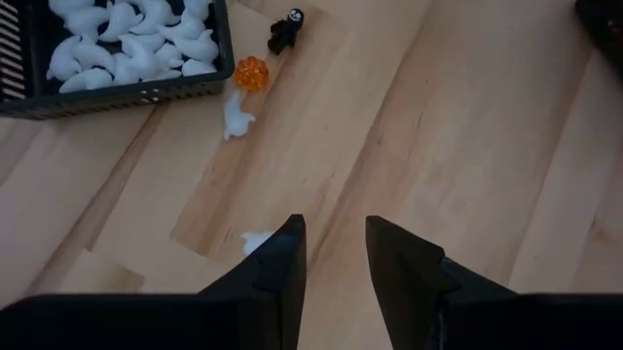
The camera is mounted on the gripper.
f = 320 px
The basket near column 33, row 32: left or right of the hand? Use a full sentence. To reach the basket near column 33, row 32, the hand has to go left.
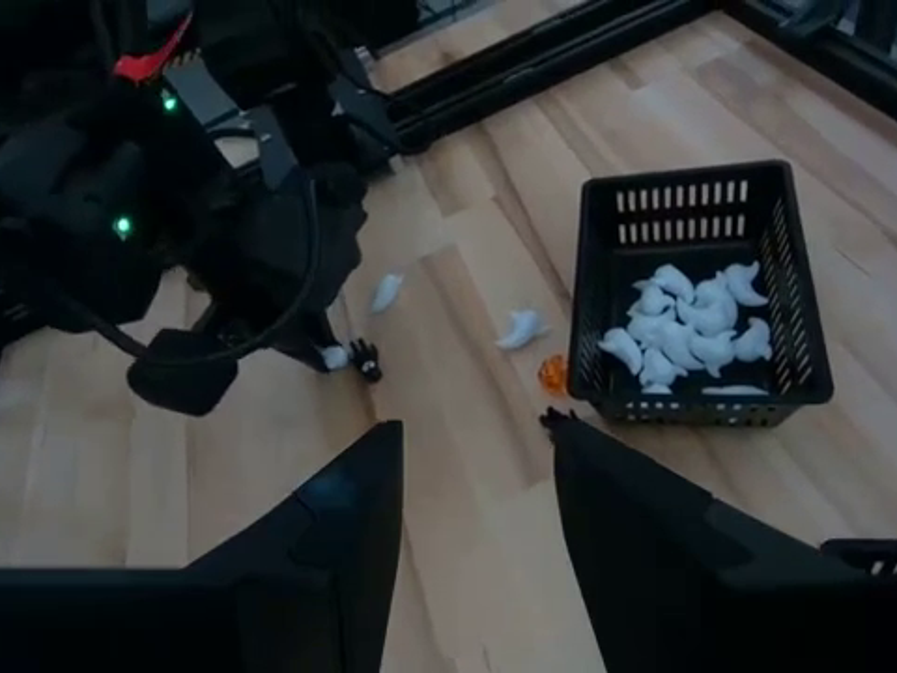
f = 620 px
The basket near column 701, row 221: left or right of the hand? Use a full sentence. To reach the basket near column 701, row 221, the hand has to go right.
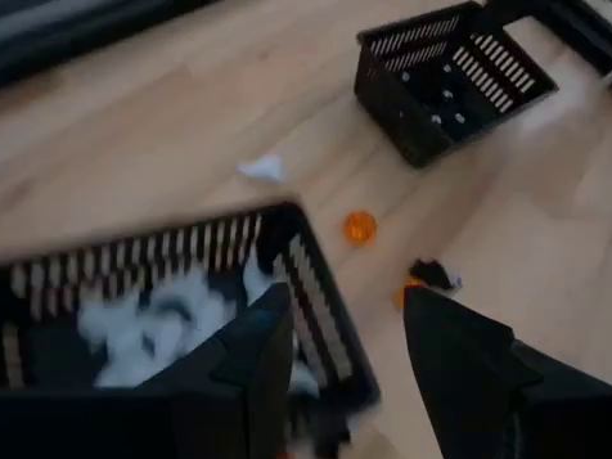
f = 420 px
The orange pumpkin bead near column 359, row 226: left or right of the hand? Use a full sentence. To reach the orange pumpkin bead near column 359, row 226, the hand has to go right.
